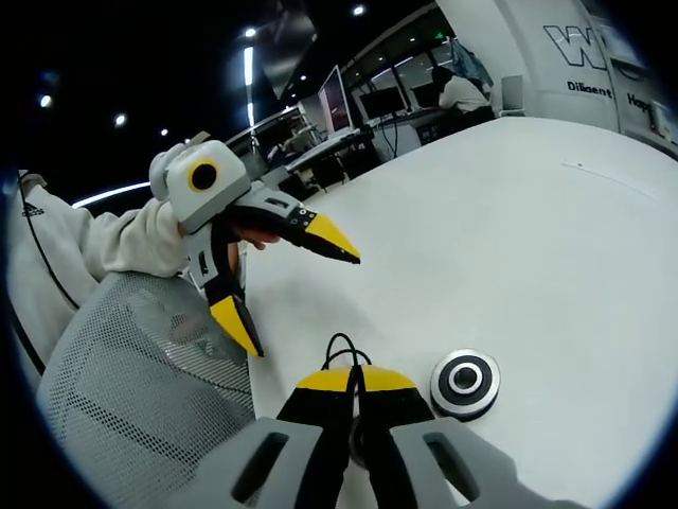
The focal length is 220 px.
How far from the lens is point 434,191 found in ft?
1.104

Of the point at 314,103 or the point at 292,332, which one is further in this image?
the point at 314,103

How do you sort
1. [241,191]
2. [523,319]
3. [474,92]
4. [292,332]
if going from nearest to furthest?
[523,319] < [241,191] < [292,332] < [474,92]

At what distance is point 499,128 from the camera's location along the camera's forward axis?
526mm

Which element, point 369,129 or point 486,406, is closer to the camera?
point 486,406

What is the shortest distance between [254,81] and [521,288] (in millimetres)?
4382

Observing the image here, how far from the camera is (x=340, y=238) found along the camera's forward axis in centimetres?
16.8

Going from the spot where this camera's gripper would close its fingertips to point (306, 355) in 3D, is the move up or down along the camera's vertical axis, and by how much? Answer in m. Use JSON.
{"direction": "down", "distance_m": 0.024}

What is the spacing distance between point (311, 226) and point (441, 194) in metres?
0.239

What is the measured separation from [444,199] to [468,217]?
0.068 meters

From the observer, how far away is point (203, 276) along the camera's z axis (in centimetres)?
15.4

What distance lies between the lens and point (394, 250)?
257 millimetres

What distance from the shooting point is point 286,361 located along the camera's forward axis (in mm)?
192

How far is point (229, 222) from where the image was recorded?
0.195 m

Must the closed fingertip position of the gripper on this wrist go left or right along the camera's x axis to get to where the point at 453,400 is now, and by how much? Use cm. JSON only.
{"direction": "right", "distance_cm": 5.4}

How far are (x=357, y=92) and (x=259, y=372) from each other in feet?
15.736

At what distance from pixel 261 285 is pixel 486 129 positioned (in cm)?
80.6

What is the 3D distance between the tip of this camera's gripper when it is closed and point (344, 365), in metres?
0.045

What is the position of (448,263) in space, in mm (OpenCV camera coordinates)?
(98, 3, 203)

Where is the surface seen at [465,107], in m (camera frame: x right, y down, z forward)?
(1.013, -1.314, 1.400)

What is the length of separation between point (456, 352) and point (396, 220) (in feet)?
0.742

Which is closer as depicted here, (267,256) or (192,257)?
(192,257)

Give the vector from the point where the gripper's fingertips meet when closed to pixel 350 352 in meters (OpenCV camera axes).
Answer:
(-0.002, 0.013, 0.047)

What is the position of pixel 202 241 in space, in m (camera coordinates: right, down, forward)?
(-0.125, -0.017, 0.166)

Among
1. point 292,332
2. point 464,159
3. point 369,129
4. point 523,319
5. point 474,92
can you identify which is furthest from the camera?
point 474,92

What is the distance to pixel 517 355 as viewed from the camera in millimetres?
106

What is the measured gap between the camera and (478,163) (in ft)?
1.174
